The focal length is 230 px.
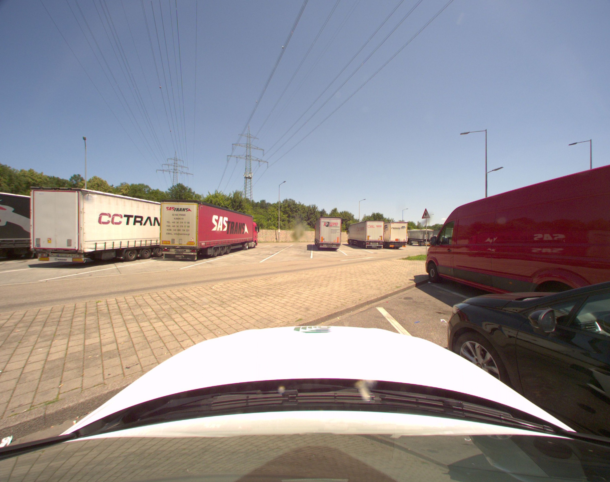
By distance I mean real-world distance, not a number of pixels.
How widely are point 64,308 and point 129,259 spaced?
1191 centimetres

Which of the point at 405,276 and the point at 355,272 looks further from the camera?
the point at 355,272

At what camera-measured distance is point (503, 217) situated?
4887mm

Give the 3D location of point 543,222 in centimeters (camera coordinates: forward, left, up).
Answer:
(393, -404, 30)

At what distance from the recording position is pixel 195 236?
14.8 metres

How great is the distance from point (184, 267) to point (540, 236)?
14.3 m

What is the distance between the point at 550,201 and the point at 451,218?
10.5 feet

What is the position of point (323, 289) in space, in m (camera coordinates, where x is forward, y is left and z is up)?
(6.51, -0.40, -1.39)

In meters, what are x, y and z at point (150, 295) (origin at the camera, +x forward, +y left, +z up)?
(5.55, 3.86, -1.35)

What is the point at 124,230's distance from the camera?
46.0 ft

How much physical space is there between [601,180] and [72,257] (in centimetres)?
1853

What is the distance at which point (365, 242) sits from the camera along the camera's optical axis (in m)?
33.2

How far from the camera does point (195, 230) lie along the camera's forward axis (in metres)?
14.7

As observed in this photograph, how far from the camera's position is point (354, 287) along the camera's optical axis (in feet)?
22.0

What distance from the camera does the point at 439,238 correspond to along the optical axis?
25.6ft

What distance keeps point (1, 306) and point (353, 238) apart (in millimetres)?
39533

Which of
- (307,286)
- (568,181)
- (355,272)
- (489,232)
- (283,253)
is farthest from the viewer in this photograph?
(283,253)

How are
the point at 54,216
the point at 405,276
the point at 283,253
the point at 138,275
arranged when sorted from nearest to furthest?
the point at 405,276
the point at 138,275
the point at 54,216
the point at 283,253

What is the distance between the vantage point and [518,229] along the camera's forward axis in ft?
14.6

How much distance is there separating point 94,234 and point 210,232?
6.36 meters

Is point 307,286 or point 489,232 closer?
point 489,232

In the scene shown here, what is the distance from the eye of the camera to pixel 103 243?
41.5 ft

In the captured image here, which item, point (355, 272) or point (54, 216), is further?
point (54, 216)
